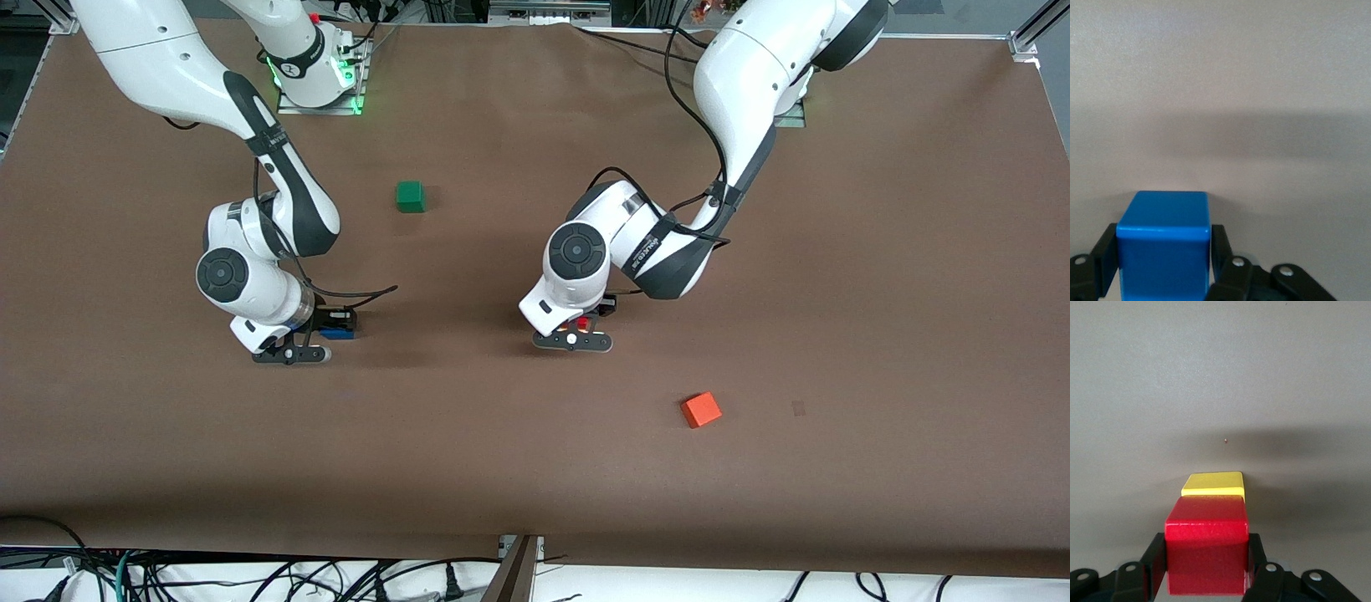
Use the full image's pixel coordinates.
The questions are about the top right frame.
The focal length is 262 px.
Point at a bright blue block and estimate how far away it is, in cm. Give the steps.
Position in the image: (1164, 247)
Edges: (1118, 247), (1208, 247)
Size in the image = 1208 − 1118 = 90 px
Real size ≈ 4.8 cm
Depth = focal length × real size / size in the image = 262 × 4.8 / 90 = 14.0 cm
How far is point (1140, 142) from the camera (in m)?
0.175
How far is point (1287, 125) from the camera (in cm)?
16.8
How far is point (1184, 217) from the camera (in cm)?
14.5
